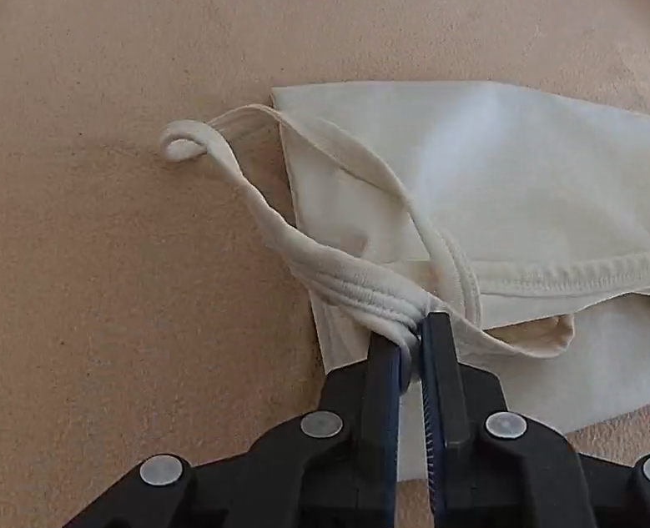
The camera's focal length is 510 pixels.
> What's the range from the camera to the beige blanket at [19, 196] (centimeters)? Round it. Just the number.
17
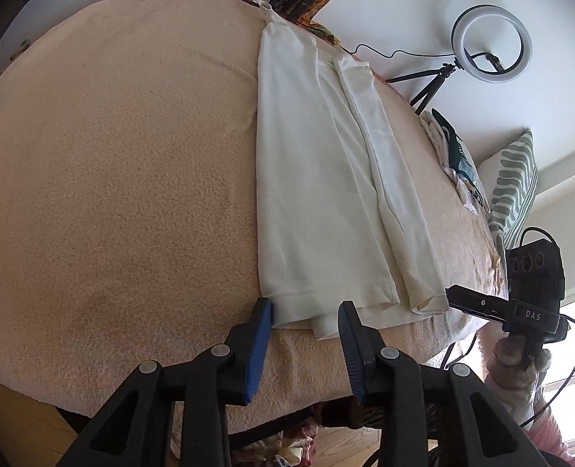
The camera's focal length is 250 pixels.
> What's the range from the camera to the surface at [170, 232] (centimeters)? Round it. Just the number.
11
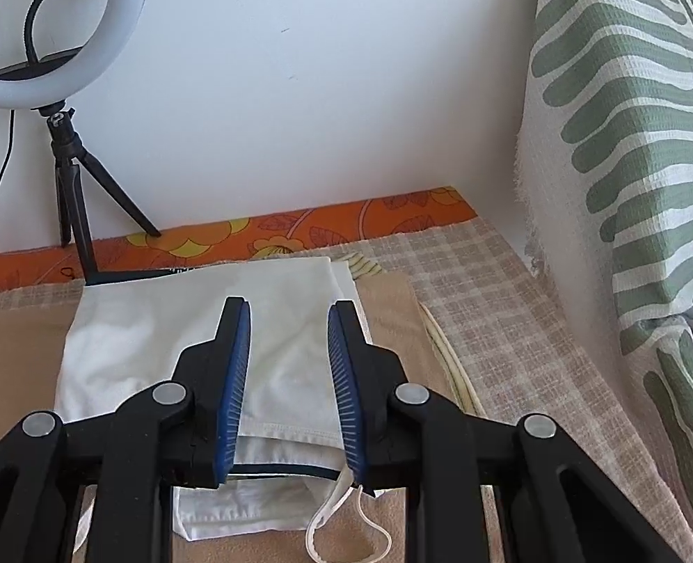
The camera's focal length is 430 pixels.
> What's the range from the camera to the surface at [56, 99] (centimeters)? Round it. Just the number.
29
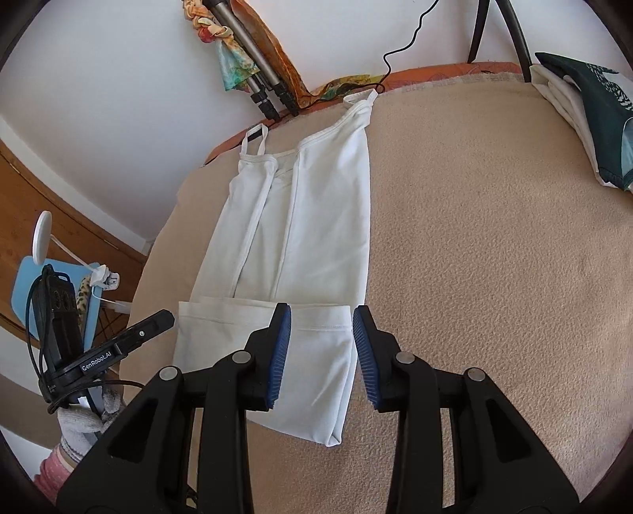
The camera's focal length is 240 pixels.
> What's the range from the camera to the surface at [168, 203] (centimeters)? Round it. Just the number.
90
